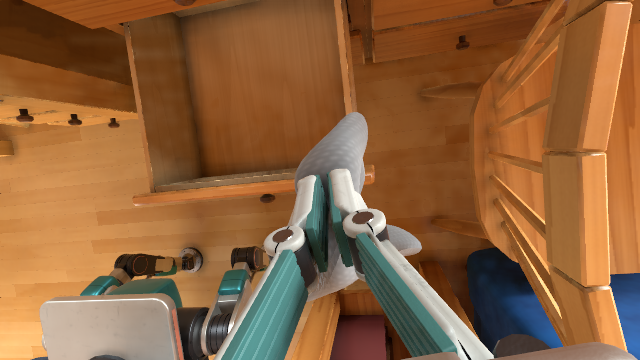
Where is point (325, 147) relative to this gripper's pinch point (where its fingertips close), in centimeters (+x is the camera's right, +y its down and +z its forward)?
(-0.1, -3.4, 3.4)

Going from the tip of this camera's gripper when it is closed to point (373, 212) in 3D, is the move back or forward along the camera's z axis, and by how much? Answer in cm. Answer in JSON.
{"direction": "back", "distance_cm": 4.7}

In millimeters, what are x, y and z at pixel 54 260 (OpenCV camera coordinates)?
(-1112, 337, 1318)

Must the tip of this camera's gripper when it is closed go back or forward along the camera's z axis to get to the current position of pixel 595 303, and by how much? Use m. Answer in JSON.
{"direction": "forward", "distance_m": 0.026}

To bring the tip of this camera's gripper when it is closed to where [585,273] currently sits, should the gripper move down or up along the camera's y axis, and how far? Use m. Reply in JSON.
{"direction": "down", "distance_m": 0.046}

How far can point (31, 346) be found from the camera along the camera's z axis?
139.0 cm

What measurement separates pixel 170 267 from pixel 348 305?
60.1cm

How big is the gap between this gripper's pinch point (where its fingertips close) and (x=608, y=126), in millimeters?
173

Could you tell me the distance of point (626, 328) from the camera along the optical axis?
49.5 centimetres

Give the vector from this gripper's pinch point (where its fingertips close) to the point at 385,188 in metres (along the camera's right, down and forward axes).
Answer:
(0.214, 0.016, 0.878)

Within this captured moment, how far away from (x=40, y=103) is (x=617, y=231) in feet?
3.257

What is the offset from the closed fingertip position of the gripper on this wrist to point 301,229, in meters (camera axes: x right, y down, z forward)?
(-0.012, 0.007, -0.043)

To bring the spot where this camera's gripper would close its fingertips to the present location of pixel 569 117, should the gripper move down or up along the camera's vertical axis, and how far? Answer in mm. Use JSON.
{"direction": "up", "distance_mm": 53}

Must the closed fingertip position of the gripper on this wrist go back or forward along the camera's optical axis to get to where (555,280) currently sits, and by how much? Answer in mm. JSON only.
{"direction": "forward", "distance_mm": 63}

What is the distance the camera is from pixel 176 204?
119.2cm

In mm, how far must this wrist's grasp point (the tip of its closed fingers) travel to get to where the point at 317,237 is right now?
41

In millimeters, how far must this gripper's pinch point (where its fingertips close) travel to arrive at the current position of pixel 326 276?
45

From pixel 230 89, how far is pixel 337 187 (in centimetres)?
63.2

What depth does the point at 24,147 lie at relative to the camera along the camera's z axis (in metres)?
1.283

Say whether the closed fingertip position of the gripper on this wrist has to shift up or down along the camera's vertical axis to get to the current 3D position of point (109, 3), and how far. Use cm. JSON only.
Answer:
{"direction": "up", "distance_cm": 26.4}
